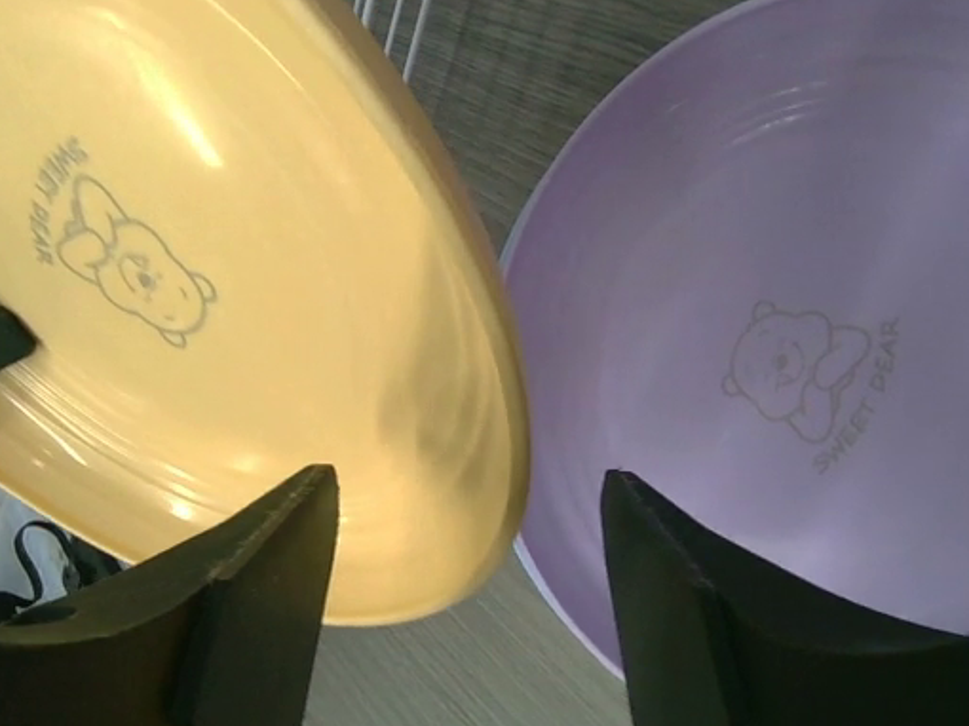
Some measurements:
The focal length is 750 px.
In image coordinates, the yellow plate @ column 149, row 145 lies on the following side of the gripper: left.
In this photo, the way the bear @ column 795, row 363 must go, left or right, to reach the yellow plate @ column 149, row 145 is left.
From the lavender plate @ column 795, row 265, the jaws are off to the left as seen in the photo.
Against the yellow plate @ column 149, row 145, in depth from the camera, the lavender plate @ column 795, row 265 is farther.
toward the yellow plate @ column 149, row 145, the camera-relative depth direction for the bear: closer
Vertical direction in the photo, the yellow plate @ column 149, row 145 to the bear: down.
